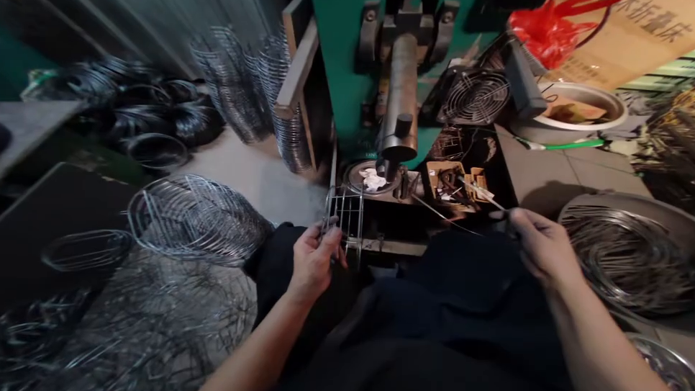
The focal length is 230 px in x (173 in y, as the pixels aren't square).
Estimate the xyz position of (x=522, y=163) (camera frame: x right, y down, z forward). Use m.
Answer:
(0.600, -0.145, 0.743)

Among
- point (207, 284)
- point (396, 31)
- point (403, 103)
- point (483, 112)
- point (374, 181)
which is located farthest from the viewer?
point (207, 284)

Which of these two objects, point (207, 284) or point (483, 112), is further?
point (207, 284)

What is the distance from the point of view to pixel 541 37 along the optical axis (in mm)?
395

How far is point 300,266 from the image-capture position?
330 mm

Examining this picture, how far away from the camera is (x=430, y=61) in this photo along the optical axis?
391 millimetres

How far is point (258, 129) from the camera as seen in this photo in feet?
3.892

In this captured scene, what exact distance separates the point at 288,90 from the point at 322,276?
1.261 feet

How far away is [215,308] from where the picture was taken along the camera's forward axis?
91.8cm

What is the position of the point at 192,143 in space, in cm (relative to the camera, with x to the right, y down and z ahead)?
(-86.0, -38.2, 125.2)

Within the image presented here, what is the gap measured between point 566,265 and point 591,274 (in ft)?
1.401

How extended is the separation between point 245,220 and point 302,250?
254mm

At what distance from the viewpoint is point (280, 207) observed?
1045 mm

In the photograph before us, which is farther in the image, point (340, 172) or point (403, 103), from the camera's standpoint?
point (340, 172)

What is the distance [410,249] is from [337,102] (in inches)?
27.35

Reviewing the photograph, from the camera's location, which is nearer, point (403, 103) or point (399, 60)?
point (403, 103)

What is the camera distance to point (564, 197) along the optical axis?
690 mm

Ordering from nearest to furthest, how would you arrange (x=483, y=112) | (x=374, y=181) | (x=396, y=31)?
(x=396, y=31)
(x=483, y=112)
(x=374, y=181)

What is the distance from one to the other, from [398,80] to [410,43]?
0.372 feet

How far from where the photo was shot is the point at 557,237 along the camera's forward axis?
0.296 meters

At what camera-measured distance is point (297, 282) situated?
31.9 centimetres

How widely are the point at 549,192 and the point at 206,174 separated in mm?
1456

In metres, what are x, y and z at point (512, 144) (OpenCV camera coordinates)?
(0.591, -0.240, 0.770)
